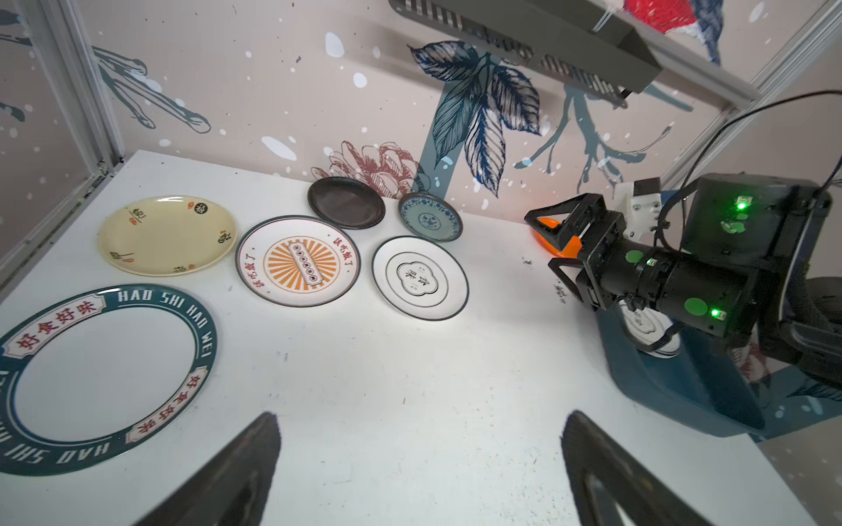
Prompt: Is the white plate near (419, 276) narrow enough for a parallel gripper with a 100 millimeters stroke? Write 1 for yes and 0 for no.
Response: 0

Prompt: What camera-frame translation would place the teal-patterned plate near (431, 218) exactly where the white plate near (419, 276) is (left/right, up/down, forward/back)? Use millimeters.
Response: 27 millimeters left; 116 millimeters down; 128 millimeters back

